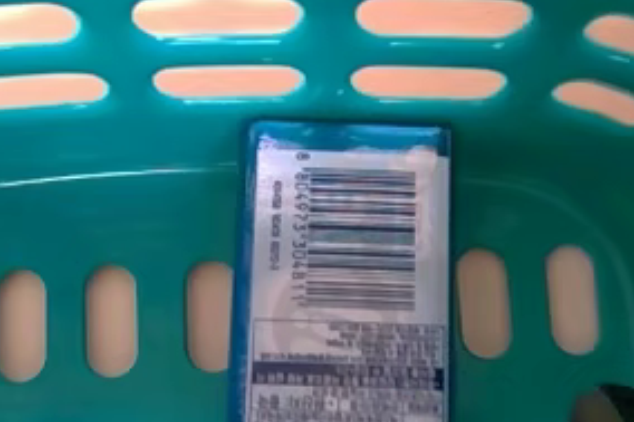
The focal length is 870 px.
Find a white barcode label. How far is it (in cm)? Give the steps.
Location: (344, 327)
Edges: (239, 342), (447, 342)
Apparent span = 447 - 239 = 208 px
Actual span ≈ 3.5 cm
Distance from the camera = focal length · actual span / apparent span = 870 · 3.5 / 208 = 14.6 cm
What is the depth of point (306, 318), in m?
0.150
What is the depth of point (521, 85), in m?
0.146
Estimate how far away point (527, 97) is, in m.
0.149
